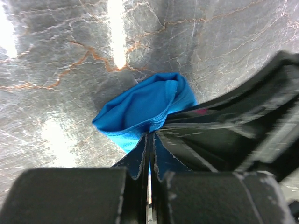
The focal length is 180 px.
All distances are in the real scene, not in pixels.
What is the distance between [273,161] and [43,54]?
143 mm

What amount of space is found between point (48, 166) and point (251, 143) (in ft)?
0.563

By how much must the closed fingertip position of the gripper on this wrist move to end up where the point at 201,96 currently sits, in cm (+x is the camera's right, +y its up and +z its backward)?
(5.5, 3.7, -4.6)

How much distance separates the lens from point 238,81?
0.669ft

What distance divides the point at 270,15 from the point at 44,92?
0.637 ft

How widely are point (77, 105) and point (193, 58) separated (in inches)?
4.00

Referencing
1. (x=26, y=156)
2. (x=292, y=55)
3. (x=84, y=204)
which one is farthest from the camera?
(x=26, y=156)

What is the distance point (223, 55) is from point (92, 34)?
0.383 ft

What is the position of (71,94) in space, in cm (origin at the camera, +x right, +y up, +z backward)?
(-5.8, 1.3, -13.2)

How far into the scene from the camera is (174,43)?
0.139 metres

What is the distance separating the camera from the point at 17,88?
0.114 meters

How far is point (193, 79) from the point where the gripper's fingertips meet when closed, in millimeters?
68

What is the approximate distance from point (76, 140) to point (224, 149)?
123 mm

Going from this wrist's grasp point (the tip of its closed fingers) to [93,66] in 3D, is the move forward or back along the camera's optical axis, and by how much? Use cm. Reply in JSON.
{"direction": "back", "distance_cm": 2.4}

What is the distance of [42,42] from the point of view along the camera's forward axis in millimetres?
103

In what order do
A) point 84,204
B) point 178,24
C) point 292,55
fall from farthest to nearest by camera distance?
point 178,24 → point 292,55 → point 84,204

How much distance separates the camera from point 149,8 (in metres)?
0.115

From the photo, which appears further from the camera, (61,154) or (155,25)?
(61,154)

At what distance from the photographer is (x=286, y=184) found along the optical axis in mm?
97

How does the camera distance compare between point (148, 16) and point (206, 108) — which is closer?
point (148, 16)

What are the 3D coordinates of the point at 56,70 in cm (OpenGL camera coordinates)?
(-6.1, 2.7, -11.6)

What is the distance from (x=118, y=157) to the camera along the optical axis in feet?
0.676

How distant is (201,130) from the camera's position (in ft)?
0.389

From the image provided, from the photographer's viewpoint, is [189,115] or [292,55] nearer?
[292,55]

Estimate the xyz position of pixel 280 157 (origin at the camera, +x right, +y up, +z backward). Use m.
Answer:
(0.067, -0.023, -0.094)

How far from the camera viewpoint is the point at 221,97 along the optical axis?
138mm

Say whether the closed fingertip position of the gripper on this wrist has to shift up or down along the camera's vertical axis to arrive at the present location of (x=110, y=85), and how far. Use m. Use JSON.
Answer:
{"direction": "up", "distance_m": 0.040}
